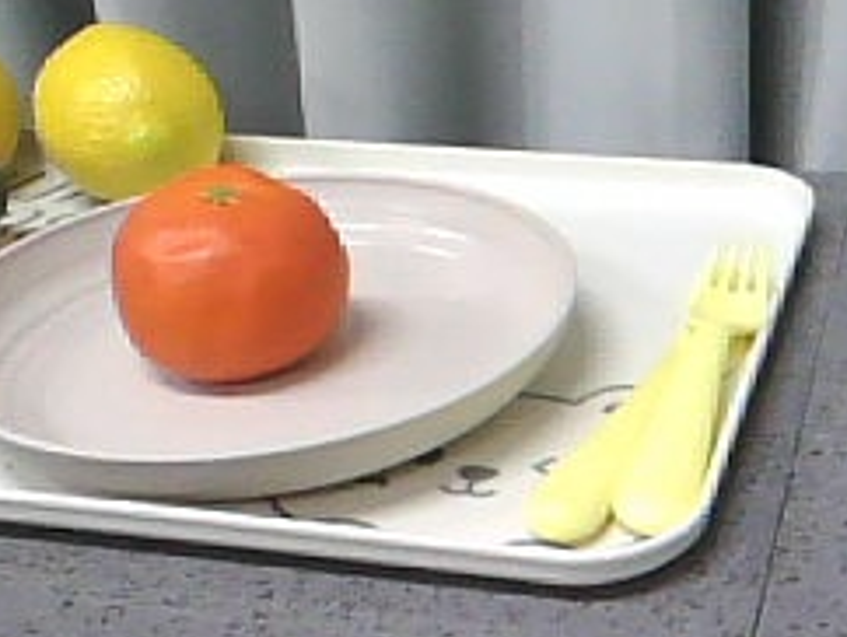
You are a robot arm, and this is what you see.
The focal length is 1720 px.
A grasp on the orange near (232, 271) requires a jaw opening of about 6.9 centimeters.
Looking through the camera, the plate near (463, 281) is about 58.6 centimeters away.
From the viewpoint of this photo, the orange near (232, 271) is 50.4 centimeters away.
